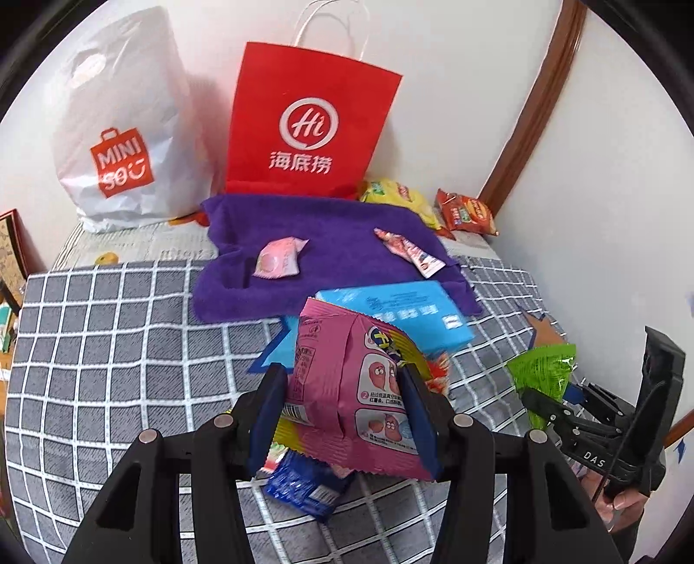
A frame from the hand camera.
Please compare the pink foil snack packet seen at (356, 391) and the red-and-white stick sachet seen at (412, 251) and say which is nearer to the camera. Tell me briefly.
Pretty sure it's the pink foil snack packet.
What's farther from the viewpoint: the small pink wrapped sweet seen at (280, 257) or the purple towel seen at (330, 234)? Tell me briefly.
The purple towel sits farther back.
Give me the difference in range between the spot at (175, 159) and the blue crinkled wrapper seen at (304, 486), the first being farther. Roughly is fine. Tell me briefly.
Roughly 0.11 m farther from the camera.
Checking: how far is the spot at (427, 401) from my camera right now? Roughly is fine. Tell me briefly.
0.08 m.
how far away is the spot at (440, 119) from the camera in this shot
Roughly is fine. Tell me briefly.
0.47 m.
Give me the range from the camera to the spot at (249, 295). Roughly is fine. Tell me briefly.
I'd say 0.24 m.
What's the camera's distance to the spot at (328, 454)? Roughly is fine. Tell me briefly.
That's 0.10 m.
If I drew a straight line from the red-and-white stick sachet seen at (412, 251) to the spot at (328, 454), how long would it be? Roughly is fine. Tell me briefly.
Estimated: 0.35 m.
